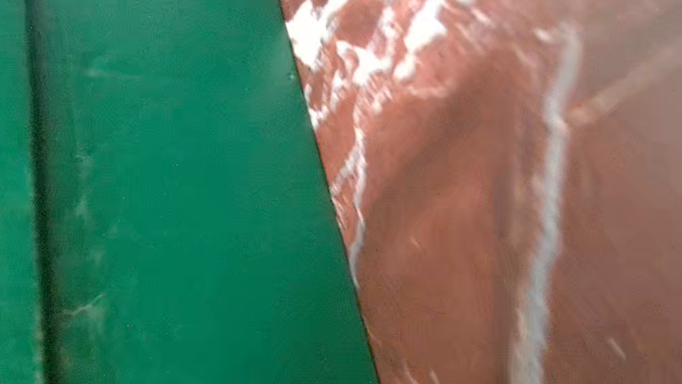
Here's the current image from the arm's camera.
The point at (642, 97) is 0.0cm above the table.
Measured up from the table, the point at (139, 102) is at 5.7cm.
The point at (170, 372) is 5.9cm above the table.
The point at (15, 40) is 8.2cm above the table.
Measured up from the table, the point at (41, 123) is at 7.8cm.
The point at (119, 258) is 6.6cm above the table.
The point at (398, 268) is 0.0cm above the table.
